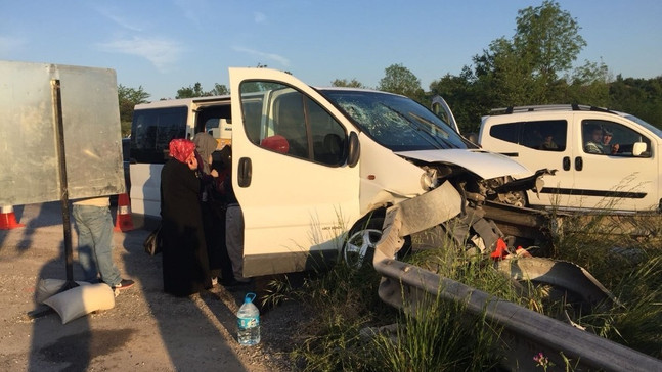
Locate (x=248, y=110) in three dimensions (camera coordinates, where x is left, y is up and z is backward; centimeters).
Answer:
(79, 71, -480)

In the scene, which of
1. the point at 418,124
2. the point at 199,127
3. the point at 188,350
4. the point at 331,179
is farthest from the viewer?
the point at 199,127

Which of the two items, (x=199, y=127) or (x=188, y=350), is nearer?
(x=188, y=350)

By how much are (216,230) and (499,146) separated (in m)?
5.88

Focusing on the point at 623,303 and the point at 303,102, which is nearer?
the point at 623,303

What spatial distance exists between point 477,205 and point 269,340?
2.45 metres

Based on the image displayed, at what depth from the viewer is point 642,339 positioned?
10.6 ft

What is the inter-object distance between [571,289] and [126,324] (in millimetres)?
3976

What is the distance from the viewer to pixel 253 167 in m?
4.66

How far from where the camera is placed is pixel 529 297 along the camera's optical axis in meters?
3.65

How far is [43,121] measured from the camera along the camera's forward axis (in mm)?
5012

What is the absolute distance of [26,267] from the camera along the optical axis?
22.8ft

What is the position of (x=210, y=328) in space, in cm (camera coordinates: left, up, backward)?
(110, -130, -462)

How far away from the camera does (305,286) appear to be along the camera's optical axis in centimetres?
480

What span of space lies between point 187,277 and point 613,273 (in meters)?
4.19

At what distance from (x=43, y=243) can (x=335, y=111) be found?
20.4 ft

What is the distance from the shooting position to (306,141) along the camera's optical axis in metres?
4.95

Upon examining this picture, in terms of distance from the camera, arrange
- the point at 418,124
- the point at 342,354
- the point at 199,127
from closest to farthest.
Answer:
1. the point at 342,354
2. the point at 418,124
3. the point at 199,127

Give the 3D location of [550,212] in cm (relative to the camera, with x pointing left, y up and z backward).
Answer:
(-224, -27, -515)

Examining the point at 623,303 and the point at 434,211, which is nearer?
the point at 623,303

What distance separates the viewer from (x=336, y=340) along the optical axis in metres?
3.62

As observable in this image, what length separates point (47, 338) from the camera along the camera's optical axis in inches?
175

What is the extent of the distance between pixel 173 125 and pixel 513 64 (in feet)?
65.5
